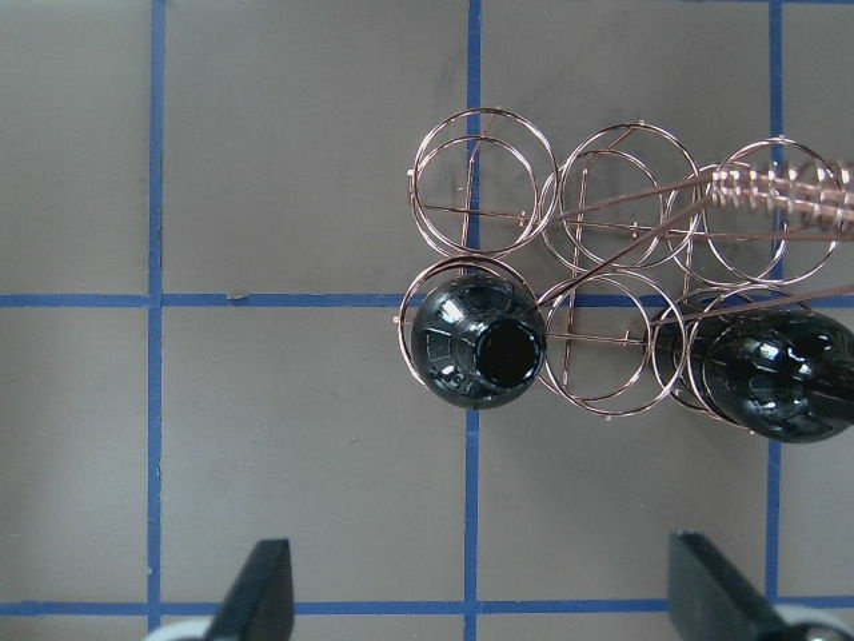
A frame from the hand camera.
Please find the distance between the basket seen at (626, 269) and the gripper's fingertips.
0.333 m
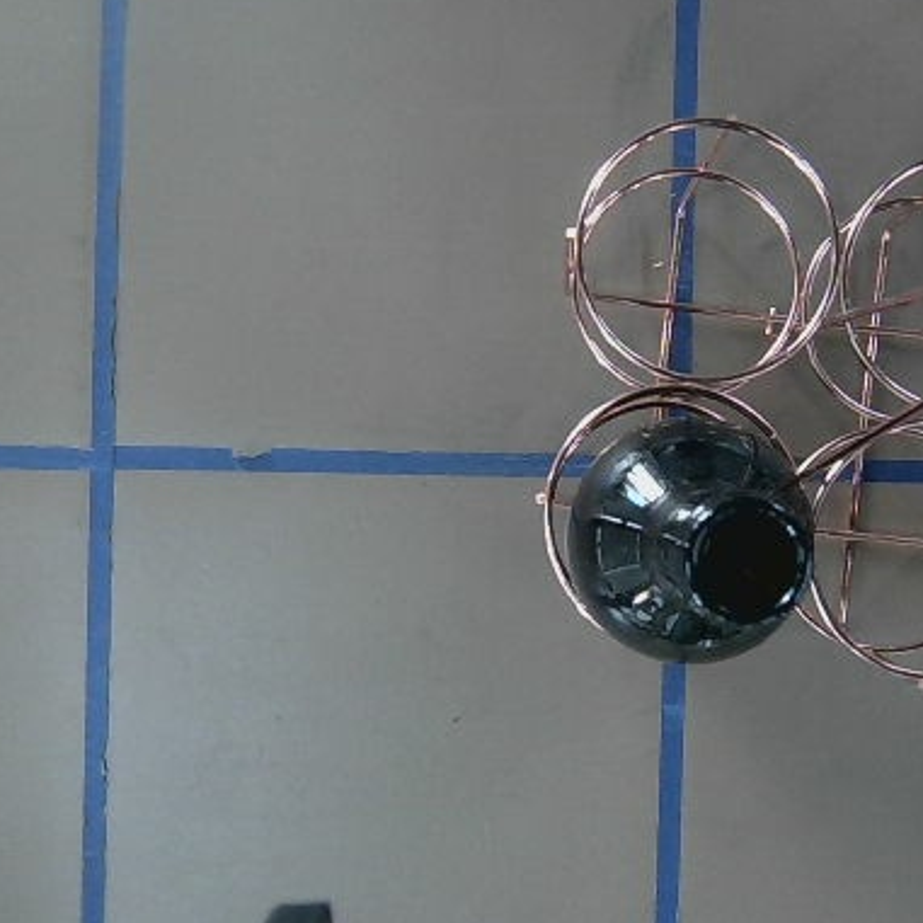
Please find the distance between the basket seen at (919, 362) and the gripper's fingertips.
0.360 m
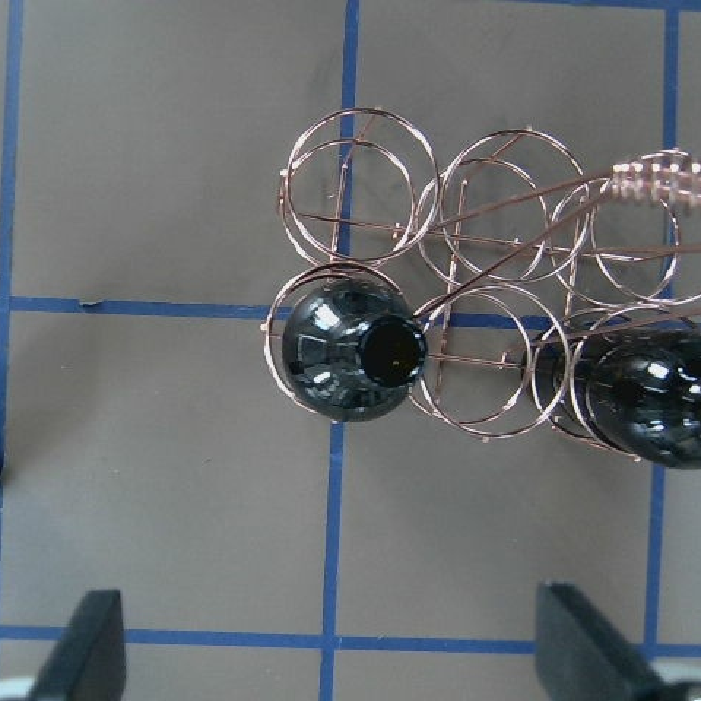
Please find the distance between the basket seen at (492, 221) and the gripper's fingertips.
0.388 m
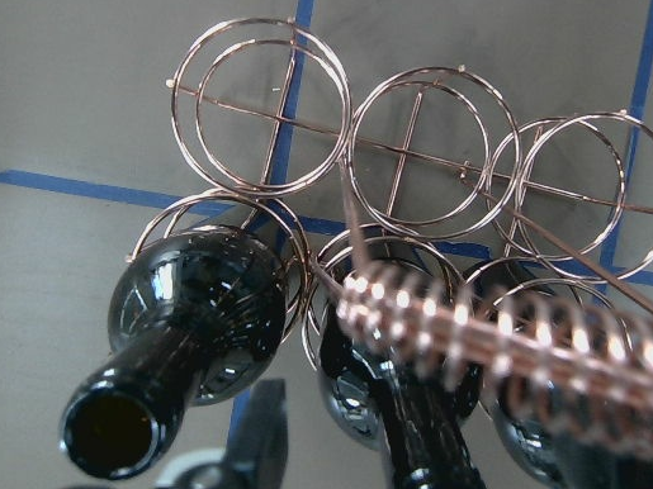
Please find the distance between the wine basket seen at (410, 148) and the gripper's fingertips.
0.252 m
